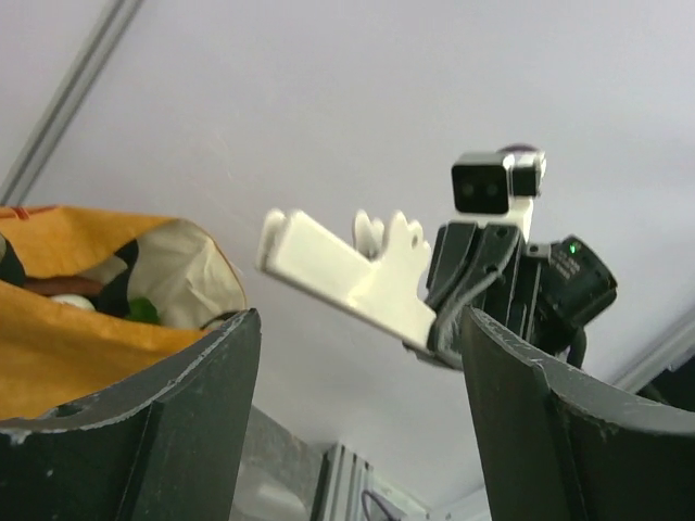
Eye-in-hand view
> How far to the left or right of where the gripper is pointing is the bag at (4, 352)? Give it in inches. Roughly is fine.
About 12 in left.
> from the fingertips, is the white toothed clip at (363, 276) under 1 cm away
Nope.
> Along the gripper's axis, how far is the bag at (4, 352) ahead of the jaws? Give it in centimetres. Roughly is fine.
Approx. 11 cm.
